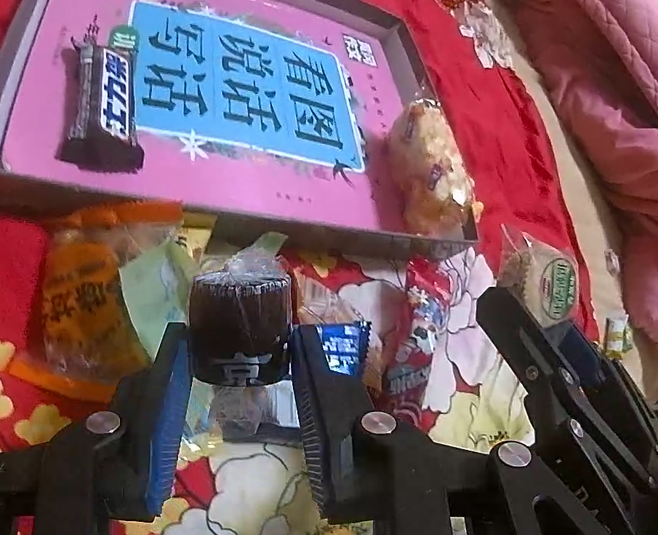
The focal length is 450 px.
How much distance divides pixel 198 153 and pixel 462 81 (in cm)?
33.8

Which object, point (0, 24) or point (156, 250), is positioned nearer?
point (156, 250)

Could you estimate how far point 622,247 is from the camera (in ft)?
2.024

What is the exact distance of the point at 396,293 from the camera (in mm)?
286

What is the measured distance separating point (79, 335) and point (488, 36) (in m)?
0.619

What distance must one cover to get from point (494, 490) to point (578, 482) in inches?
2.73

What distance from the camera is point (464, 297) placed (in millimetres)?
318

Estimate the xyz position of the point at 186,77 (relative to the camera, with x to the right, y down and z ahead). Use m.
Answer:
(-0.085, -0.116, 0.247)

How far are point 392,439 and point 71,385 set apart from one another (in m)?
0.142

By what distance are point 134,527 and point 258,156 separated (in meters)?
0.207

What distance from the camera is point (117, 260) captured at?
0.157m

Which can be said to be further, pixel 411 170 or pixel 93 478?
pixel 411 170

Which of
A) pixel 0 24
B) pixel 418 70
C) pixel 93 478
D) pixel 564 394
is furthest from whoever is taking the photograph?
pixel 418 70

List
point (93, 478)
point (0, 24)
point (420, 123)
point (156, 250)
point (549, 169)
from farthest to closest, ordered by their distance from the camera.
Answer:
point (549, 169) → point (420, 123) → point (0, 24) → point (156, 250) → point (93, 478)

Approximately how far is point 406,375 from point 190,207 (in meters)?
0.145

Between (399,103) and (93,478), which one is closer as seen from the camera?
(93,478)

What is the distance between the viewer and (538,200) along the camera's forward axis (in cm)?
45.8

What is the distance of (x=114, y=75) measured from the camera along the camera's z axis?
200 mm

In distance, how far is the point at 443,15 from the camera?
491mm

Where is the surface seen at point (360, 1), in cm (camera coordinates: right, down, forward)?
(3.6, -22.9, 34.3)

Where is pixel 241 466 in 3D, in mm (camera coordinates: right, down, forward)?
(-36, 92, 189)

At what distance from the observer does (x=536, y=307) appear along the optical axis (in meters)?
0.174

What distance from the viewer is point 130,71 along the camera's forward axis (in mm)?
209
